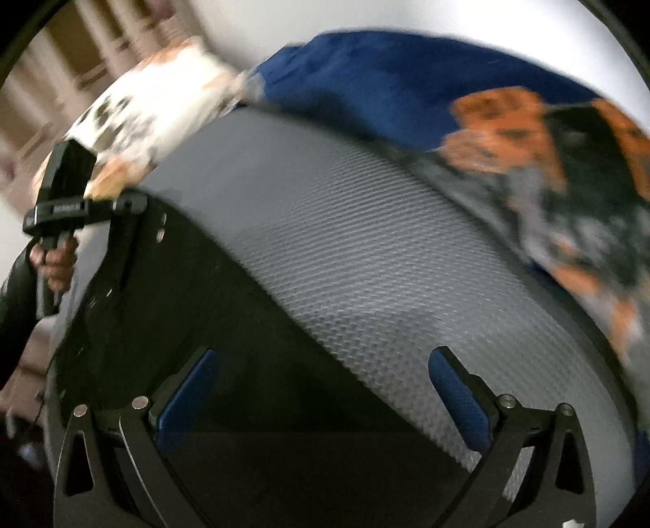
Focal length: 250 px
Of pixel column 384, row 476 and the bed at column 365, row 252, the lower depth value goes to pixel column 384, row 476.
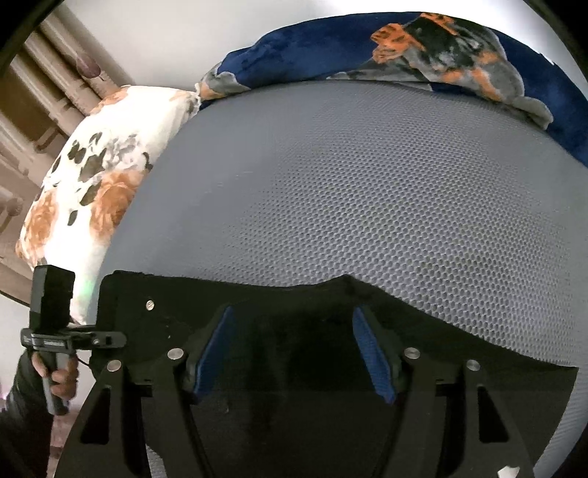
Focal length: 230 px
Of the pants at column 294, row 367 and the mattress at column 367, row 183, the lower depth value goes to the pants.
